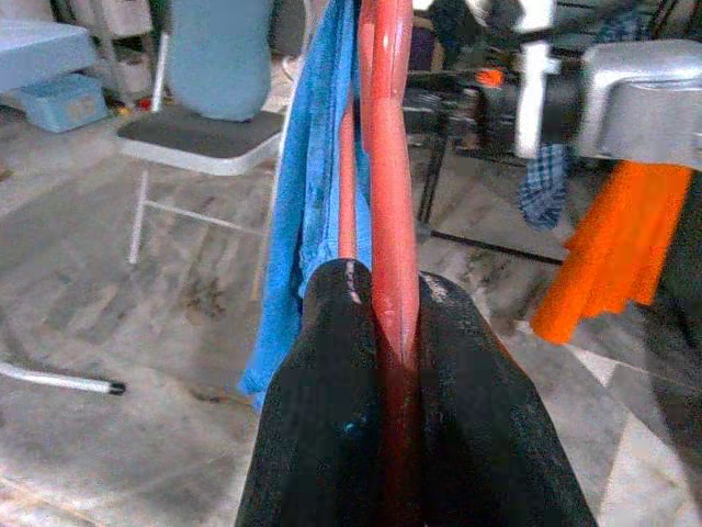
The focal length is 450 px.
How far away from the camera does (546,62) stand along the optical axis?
25.0 centimetres

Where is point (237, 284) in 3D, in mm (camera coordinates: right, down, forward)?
(-323, 62, 1218)

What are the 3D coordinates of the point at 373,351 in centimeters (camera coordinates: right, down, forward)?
(0.3, 1.3, 6.7)

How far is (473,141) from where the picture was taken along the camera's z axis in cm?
27.6

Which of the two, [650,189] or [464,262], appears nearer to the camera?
[650,189]

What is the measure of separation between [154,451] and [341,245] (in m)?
0.92

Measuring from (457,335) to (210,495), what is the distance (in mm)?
900

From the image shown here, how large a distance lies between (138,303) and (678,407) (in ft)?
4.34

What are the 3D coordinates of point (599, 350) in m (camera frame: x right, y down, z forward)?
(0.622, 0.227, 1.142)

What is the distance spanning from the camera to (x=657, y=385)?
1067mm

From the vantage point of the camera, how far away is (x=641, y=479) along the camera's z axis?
89.0 cm

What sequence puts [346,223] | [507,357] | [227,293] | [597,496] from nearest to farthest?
[507,357] → [346,223] → [597,496] → [227,293]

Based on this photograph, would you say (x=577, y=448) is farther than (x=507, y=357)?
Yes

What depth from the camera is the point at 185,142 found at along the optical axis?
3.429 ft

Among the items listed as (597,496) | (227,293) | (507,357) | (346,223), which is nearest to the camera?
(507,357)

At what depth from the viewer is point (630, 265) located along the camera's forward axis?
972 millimetres

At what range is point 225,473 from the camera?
84.5 cm

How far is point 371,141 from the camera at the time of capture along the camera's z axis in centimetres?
9.9

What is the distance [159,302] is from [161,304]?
0.01m

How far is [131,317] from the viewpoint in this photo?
110.3 cm

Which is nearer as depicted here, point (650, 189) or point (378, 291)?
point (378, 291)

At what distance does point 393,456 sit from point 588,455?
3.402ft

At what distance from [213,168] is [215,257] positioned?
1.196 feet
